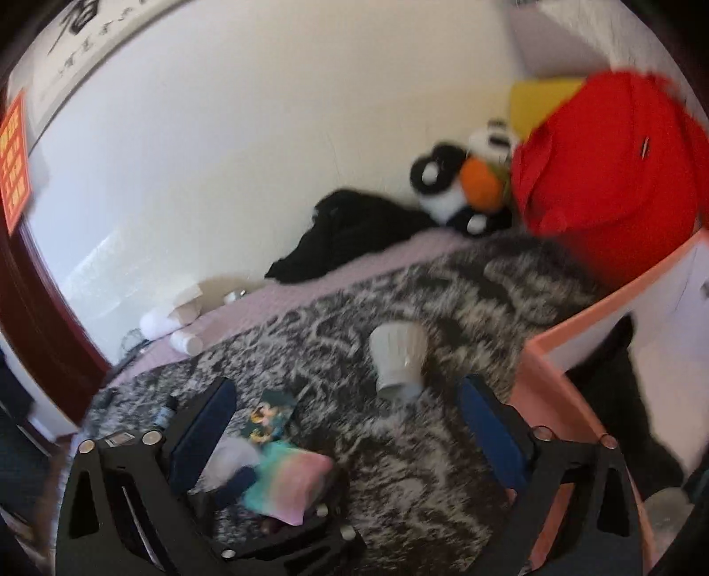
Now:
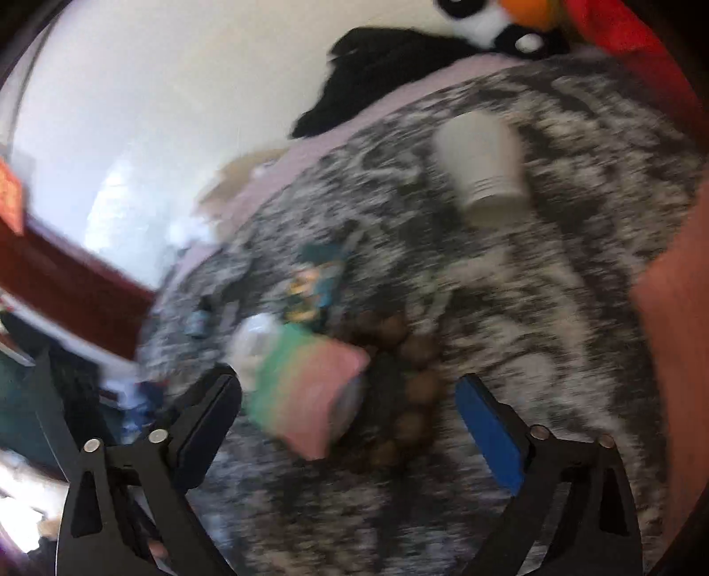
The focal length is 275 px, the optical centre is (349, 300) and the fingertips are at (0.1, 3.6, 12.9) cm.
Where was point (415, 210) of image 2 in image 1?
[348, 379]
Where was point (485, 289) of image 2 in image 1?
[386, 439]
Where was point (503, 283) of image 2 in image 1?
[398, 436]
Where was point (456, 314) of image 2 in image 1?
[364, 452]
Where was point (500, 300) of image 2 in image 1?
[394, 446]
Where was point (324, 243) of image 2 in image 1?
[280, 390]
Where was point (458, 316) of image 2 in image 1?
[365, 453]
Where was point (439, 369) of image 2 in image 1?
[350, 484]
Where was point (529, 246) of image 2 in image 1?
[421, 412]
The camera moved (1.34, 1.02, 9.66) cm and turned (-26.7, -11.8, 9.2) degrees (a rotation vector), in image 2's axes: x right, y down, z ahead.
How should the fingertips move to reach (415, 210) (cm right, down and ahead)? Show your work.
Same point in image 1: (348, 379)
Lens distortion: too large to triangulate
Depth ≈ 19.9 cm
Right of the camera ≈ 5.1 cm
Down from the camera ≈ -7.0 cm
Offset = (right, down, depth) - fingertips = (5.1, -7.0, 19.9) - (0.1, 3.6, 12.9) = (5.0, -10.6, 7.0) cm
Would the fingertips close on that exact spot? no
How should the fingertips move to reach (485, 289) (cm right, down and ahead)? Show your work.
Same point in image 1: (386, 439)
Lens distortion: too large to triangulate
Depth ≈ 14.3 cm
Right of the camera ≈ 7.8 cm
Down from the camera ≈ -0.6 cm
Offset = (right, down, depth) - fingertips = (7.8, -0.6, 14.3) - (0.1, 3.6, 12.9) = (7.7, -4.2, 1.4) cm
Would the fingertips close on that exact spot? no
